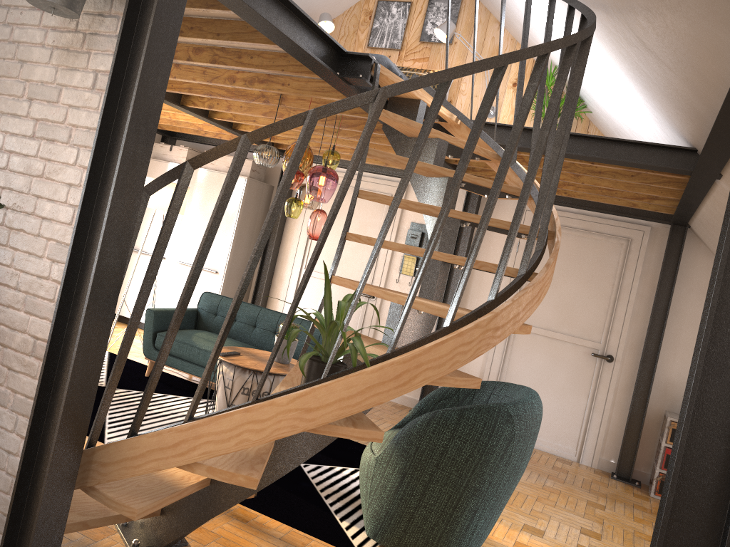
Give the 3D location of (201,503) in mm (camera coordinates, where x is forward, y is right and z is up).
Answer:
(2657, -688, -1083)

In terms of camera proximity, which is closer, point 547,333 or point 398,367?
point 398,367

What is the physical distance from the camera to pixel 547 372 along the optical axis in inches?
240

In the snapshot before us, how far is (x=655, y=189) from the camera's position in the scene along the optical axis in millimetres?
4700

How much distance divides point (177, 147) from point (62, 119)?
17.3 ft

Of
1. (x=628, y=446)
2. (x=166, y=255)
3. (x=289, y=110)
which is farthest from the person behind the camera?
(x=166, y=255)

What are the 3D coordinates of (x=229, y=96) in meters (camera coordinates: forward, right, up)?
(4.73, -1.01, 1.13)

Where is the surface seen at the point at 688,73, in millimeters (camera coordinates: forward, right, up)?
(2864, 1466, 788)

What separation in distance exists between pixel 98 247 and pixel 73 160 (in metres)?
0.42

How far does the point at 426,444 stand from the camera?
10.1 feet

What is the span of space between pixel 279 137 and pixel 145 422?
3222 mm

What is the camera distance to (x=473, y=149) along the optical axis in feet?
7.65

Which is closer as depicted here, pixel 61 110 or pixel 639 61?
pixel 61 110

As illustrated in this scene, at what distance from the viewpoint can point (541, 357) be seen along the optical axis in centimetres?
614

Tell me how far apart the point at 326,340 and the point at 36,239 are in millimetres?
1140

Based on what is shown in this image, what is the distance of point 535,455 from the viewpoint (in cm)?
582

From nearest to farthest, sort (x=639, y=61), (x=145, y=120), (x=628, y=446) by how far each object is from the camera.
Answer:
(x=145, y=120), (x=639, y=61), (x=628, y=446)

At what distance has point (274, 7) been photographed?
278cm

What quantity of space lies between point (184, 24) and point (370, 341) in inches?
76.2

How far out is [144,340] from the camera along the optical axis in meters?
5.49

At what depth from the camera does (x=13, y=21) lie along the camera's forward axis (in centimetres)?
251

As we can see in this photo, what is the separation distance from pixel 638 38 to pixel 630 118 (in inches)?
61.7

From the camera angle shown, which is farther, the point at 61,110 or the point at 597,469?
the point at 597,469
